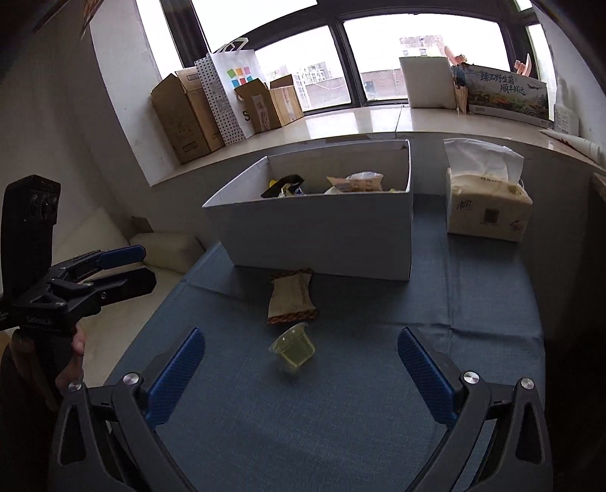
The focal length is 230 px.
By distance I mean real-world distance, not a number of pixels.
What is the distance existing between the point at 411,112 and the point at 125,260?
0.709 meters

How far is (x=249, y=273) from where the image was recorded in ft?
1.216

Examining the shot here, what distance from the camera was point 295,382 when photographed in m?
0.214

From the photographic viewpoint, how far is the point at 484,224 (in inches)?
9.98

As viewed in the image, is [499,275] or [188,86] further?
[188,86]

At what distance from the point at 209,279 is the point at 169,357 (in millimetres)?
329

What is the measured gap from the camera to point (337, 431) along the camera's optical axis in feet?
0.540

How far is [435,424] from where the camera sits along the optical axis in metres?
0.138

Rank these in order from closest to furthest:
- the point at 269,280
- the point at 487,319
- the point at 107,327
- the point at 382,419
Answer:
the point at 382,419
the point at 487,319
the point at 269,280
the point at 107,327

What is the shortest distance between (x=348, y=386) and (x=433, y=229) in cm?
26.4

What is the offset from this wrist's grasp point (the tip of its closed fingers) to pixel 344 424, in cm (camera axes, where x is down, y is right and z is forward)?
(10.8, 3.9, 3.8)

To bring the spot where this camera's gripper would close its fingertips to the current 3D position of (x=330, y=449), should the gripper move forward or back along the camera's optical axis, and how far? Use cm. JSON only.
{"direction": "forward", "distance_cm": 2.3}

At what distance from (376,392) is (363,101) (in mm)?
974

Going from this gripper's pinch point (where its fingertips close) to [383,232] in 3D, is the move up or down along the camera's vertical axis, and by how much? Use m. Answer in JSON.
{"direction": "up", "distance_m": 0.068}

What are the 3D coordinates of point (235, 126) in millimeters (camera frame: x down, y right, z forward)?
(-509, -235, 742)

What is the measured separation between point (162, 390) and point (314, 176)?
0.438m

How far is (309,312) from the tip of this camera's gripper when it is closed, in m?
0.140

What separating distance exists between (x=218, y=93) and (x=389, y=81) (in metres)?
0.657

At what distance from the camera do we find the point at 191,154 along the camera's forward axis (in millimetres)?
828

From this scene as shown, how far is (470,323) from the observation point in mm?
193

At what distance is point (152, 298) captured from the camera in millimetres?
881

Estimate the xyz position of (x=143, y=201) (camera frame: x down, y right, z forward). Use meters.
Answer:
(-0.289, -0.735, 0.902)

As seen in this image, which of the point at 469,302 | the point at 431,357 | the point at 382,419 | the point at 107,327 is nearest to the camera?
the point at 431,357

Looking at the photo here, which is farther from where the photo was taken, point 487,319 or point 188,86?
point 188,86

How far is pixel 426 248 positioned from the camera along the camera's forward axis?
0.966 ft

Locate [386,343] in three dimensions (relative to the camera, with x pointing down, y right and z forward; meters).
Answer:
(0.083, 0.090, 0.217)

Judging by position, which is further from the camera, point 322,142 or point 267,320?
point 322,142
